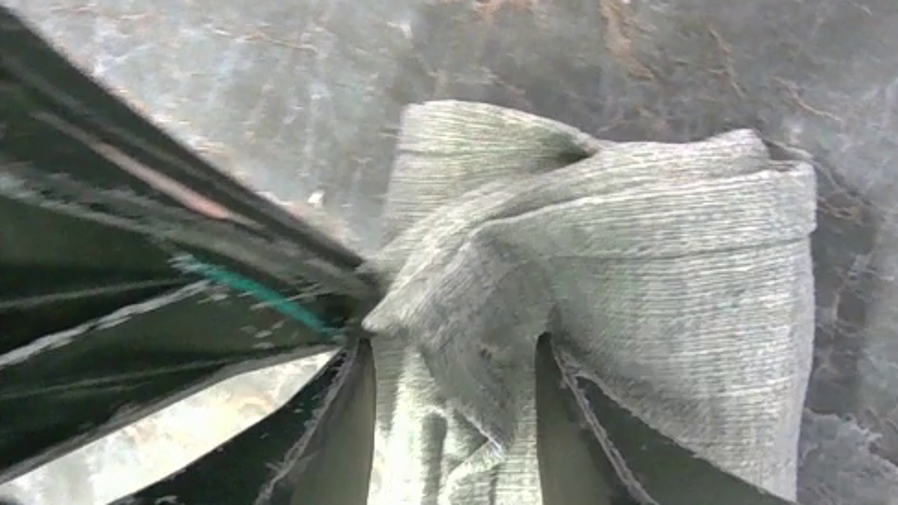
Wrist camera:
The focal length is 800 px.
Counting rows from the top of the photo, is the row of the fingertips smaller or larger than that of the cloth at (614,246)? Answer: Larger.
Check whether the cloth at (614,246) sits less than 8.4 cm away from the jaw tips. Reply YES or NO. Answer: YES.
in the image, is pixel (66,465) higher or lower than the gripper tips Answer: Lower.
